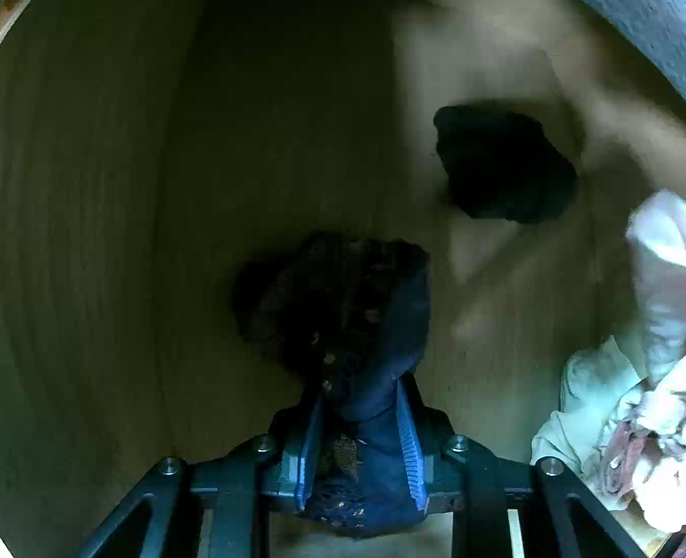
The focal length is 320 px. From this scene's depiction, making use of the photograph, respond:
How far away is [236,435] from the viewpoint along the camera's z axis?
0.139 meters

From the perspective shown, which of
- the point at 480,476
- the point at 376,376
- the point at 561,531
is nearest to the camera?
the point at 561,531

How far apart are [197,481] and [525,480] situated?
8.3 centimetres

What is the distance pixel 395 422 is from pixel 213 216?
121mm

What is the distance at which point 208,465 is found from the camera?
0.067 metres

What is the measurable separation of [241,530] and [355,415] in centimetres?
5.7

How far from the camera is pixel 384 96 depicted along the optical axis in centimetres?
16.2

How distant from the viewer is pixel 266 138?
14.9 centimetres

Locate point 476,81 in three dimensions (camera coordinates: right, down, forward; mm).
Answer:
(89, -138, 173)

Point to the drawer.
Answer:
(111, 249)

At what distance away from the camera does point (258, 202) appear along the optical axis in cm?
14.8

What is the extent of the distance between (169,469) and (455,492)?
72 mm

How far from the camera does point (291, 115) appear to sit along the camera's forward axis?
152 mm

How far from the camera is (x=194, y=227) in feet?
0.459

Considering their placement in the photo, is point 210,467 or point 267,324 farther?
point 267,324

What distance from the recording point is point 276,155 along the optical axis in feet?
0.493

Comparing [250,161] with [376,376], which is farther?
[250,161]

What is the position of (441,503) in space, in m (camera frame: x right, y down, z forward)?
(0.024, 0.055, 0.061)
